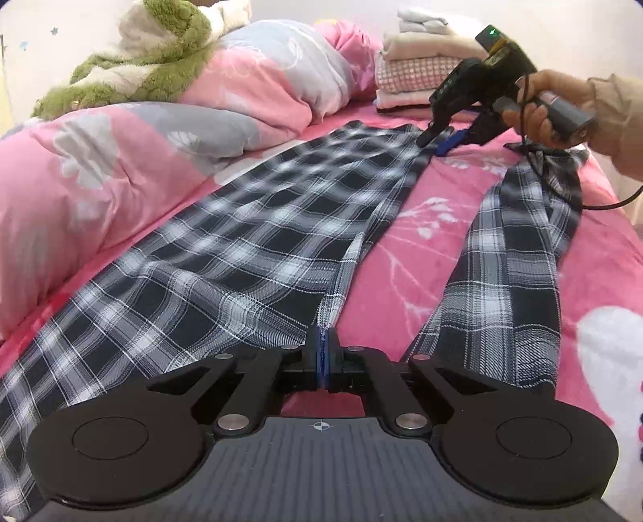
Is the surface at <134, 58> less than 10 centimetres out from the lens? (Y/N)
N.
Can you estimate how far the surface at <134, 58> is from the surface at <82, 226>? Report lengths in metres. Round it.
0.25 metres.
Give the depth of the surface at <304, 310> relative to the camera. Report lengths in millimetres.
189 millimetres.
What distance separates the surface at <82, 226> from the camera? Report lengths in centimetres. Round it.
26 centimetres.
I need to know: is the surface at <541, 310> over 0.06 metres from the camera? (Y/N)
Y.
